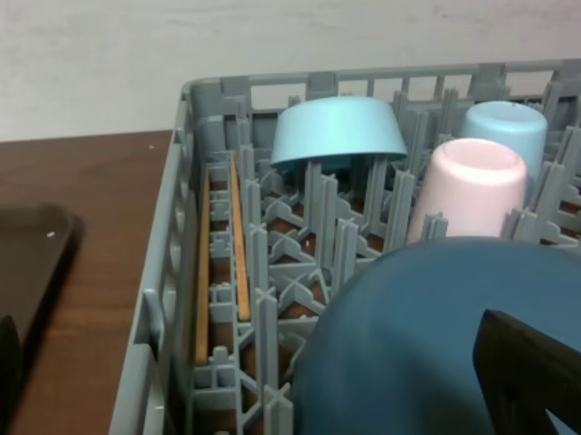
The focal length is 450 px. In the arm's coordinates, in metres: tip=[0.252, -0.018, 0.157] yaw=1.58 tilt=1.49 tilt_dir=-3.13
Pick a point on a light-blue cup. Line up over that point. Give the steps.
Light-blue cup: pixel (504, 122)
Spot straight below the gripper: below the picture
Offset right in the picture ≈ 0.186 m
Offset up in the picture ≈ 0.246 m
Picture right, in the arm's axes = (cos(yaw), sin(yaw)) = (cos(1.58), sin(1.58)) = (-0.009, 1.000)
Picture up, in the arm's axes = (-sin(yaw), cos(yaw)) = (-1.000, -0.009)
Move = offset right * picture right + offset up * picture up = 0.186 * (-0.009, 1.000) + 0.246 * (-1.000, -0.009) = (-0.248, 0.184) m
Goal = tip + move = (0.252, -0.018) + (-0.248, 0.184) = (0.004, 0.166) m
Distance to move = sqrt((-0.248)^2 + 0.184^2) = 0.309 m
Lined up before the move (within 0.02 m)? 0.309 >= 0.02, so no
